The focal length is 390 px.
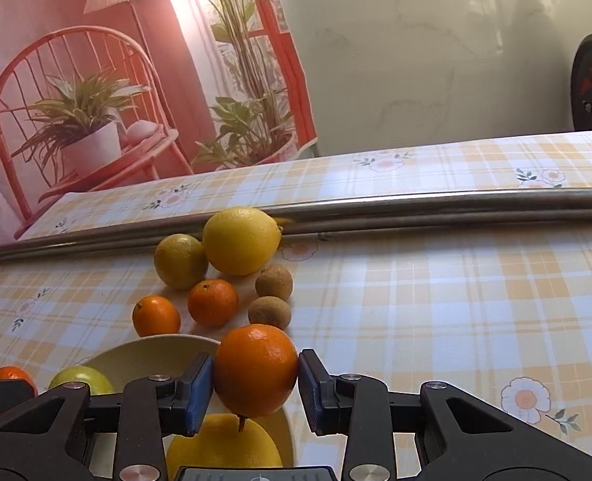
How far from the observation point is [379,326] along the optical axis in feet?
0.83

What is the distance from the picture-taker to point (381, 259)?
12.05 inches

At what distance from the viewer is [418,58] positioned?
120.5 centimetres

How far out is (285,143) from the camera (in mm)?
1203

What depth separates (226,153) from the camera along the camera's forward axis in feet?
3.49

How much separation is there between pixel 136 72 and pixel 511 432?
37.27 inches

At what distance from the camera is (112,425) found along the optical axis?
0.08 metres

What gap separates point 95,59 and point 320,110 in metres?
0.84

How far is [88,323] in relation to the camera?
1.064 ft

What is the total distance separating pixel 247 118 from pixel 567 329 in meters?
1.01

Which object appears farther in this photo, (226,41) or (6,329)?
(226,41)

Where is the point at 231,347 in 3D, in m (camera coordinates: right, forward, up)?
(-0.021, 0.125, -0.035)

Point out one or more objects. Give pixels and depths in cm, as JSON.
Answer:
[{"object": "orange", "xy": [256, 376], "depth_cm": 11.9}, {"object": "printed backdrop", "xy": [12, 33], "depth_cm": 55.2}]

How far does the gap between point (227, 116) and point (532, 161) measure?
0.83 meters

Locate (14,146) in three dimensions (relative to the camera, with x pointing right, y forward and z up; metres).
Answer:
(-0.564, 0.633, 0.206)

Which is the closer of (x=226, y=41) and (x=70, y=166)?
(x=70, y=166)

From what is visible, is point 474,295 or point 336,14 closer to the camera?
point 474,295

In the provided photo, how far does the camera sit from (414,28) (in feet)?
3.76
